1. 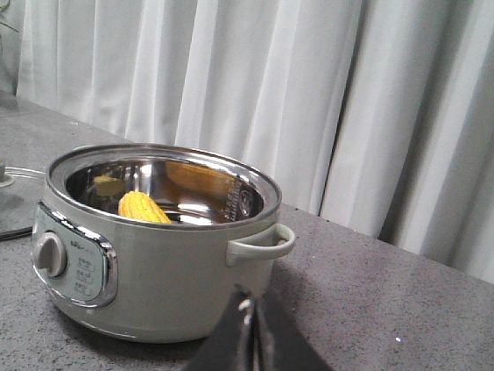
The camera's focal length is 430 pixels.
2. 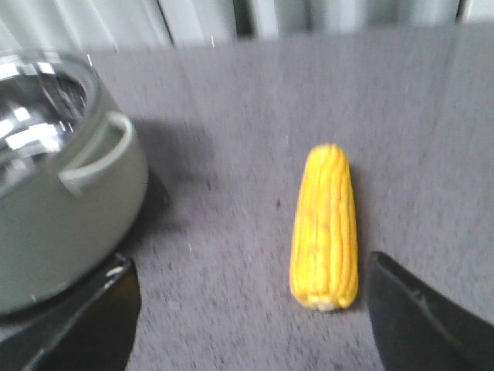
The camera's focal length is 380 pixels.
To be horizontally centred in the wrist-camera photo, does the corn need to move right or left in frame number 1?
Right.

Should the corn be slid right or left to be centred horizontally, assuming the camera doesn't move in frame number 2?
Left.

